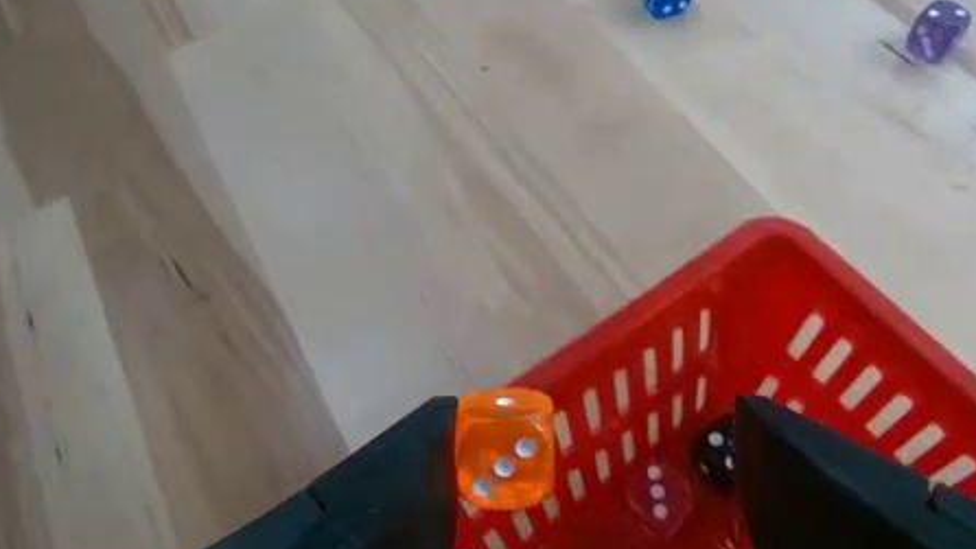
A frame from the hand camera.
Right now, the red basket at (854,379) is 5.7 centimetres from the gripper tips.
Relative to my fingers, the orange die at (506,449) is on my left.
